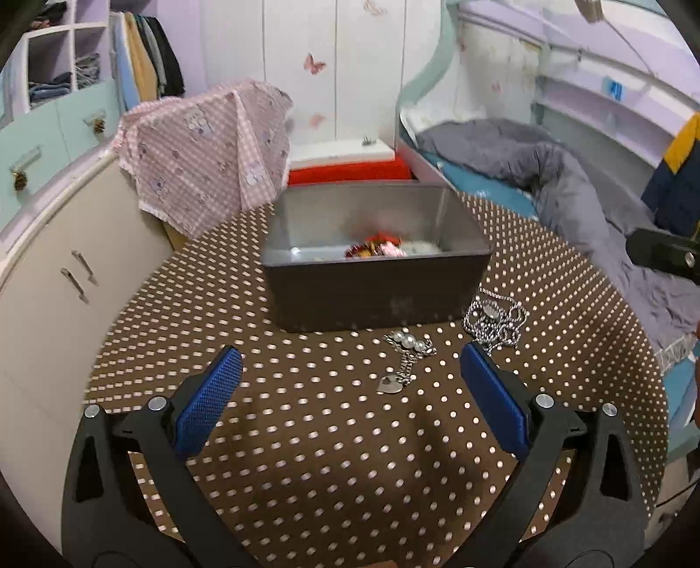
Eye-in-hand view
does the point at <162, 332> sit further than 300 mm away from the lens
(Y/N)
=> N
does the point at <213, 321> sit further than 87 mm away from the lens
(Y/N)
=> Y
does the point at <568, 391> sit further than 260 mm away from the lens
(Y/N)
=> N
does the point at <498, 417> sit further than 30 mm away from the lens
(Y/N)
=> Y
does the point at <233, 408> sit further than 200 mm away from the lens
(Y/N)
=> N
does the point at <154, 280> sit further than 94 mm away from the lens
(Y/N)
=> Y
